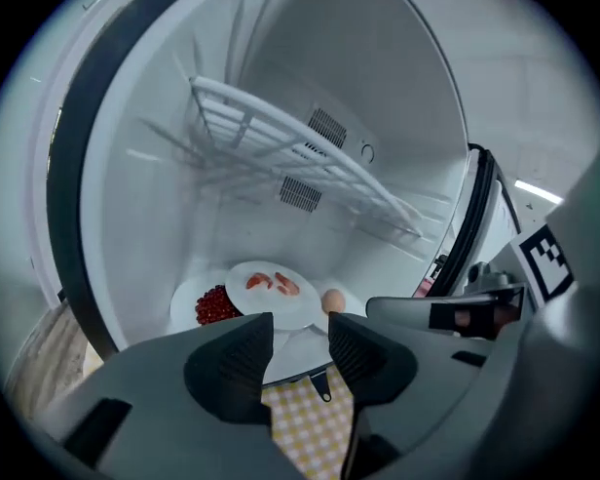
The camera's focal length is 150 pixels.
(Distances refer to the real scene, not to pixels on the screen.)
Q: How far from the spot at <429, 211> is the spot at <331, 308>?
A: About 260 millimeters
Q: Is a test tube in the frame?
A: No
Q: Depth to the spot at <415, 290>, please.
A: About 230 millimeters
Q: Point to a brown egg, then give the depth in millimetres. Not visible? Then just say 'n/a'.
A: <332, 300>, 241 millimeters
